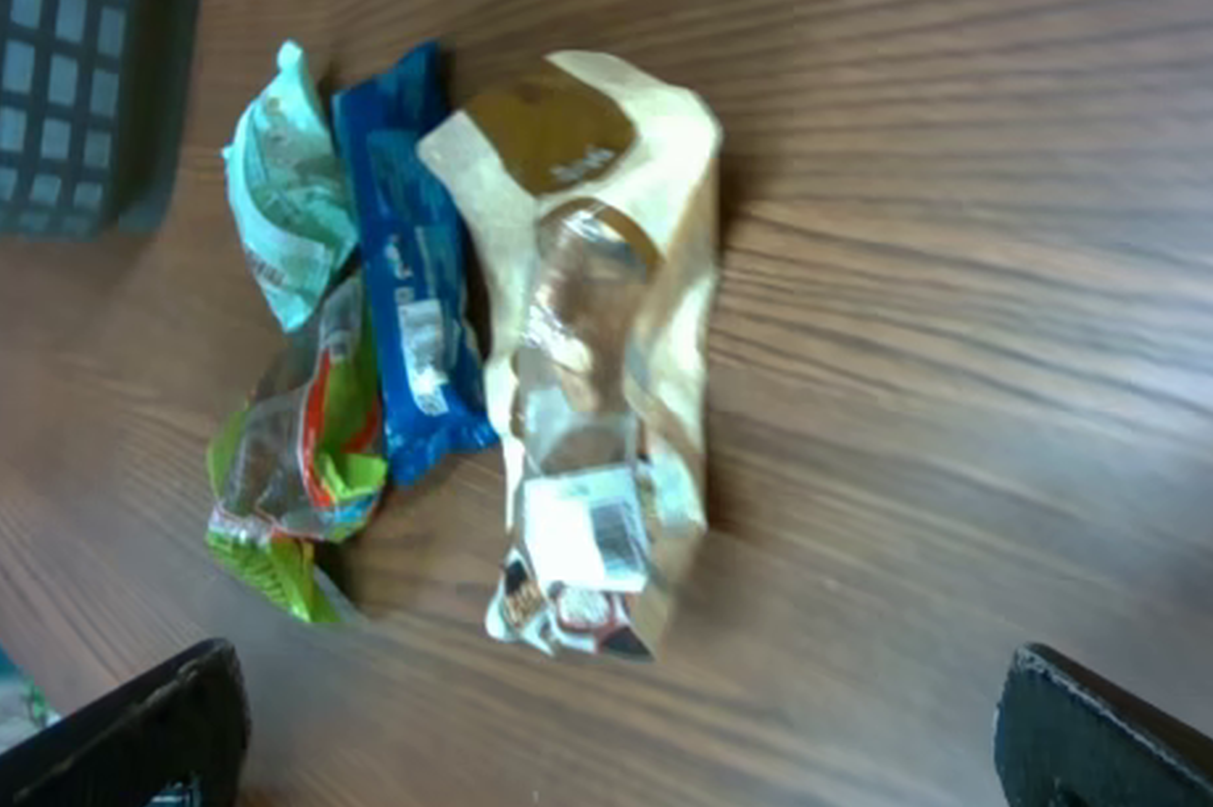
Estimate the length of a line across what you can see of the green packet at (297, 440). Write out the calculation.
Real size ≈ 13.5 cm
Endpoints: (297, 330), (297, 618)
Size in pixels = 618 - 330 = 288 px
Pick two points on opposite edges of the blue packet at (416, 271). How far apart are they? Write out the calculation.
Real size ≈ 16.8 cm
Endpoints: (384, 74), (447, 452)
Size in pixels = sqrt((447 - 384)^2 + (452 - 74)^2) = 383 px
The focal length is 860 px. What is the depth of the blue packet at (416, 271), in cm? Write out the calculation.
Depth = focal length * real size / size in pixels = 860 * 16.8 / 383 = 37.7 cm
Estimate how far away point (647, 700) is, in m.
0.316
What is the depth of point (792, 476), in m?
0.285
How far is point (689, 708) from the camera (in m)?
0.305
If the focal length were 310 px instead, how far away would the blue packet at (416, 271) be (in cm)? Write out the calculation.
Depth = focal length * real size / size in pixels = 310 * 16.8 / 383 = 13.6 cm
